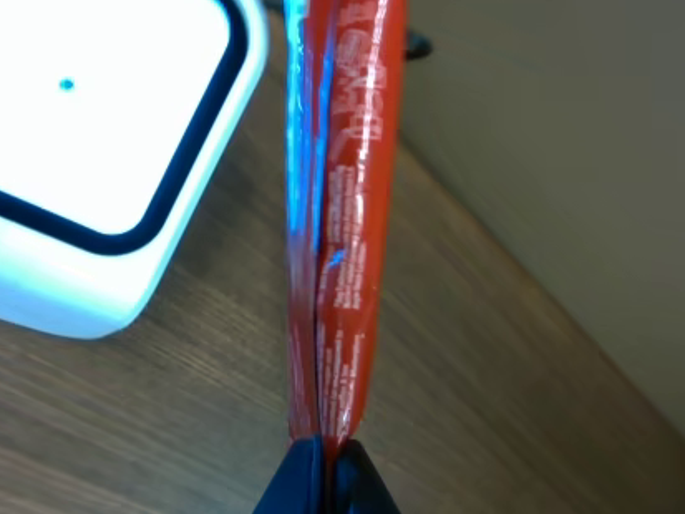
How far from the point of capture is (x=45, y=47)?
5.28 inches

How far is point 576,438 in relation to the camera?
42.8 cm

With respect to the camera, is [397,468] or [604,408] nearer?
[397,468]

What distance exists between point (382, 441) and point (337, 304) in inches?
8.82

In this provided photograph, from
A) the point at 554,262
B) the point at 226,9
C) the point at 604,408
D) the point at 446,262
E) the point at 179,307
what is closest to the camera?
the point at 226,9

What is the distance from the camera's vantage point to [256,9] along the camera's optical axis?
6.31 inches

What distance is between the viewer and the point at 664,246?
314 millimetres

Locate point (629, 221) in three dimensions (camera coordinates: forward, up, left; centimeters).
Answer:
(30.8, 2.0, -16.3)

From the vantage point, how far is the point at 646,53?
219 mm

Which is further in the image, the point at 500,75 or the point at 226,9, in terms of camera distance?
the point at 500,75

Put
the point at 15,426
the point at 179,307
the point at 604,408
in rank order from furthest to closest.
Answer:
1. the point at 604,408
2. the point at 179,307
3. the point at 15,426

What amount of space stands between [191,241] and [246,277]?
31mm

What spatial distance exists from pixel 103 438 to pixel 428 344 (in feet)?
0.63

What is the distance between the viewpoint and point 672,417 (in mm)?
522

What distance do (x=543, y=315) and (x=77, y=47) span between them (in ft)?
1.20

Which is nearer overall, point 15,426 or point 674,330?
point 15,426

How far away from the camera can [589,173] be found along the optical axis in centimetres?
28.9

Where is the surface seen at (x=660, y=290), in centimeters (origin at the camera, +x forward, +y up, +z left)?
(35.4, -2.2, -20.8)

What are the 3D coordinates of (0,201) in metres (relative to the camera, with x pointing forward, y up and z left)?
(0.136, 0.014, 0.088)

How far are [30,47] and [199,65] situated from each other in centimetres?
4.3

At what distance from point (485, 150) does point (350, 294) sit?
233mm

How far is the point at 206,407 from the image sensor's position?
9.24 inches

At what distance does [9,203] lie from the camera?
137mm
